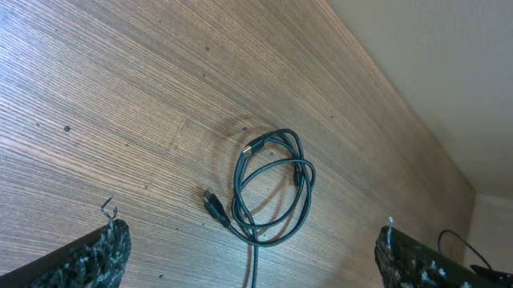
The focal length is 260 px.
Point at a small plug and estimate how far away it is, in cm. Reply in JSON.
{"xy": [212, 204], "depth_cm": 30.7}
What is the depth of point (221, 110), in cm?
31.6
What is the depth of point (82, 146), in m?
0.237
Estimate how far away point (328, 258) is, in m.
0.435
